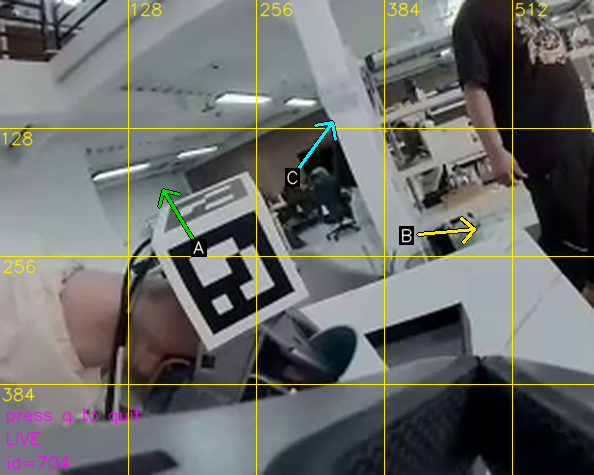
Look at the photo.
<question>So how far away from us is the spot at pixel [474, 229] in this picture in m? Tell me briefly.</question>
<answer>Roughly 1.95 m.</answer>
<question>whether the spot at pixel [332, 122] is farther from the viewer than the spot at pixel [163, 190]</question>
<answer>No.</answer>
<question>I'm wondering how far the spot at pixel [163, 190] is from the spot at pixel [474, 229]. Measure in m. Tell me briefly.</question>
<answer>Around 5.79 m.</answer>
